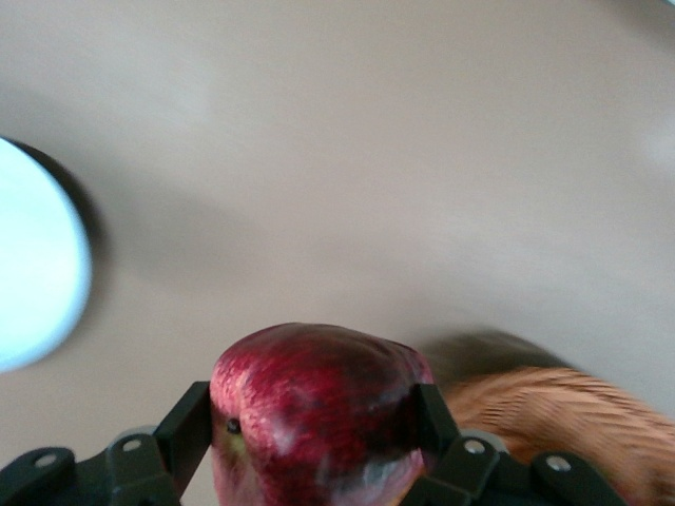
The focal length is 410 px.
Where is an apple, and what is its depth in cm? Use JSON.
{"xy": [312, 410], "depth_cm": 11.5}
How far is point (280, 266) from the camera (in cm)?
35.6
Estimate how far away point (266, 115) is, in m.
0.333
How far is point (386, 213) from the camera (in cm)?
35.3
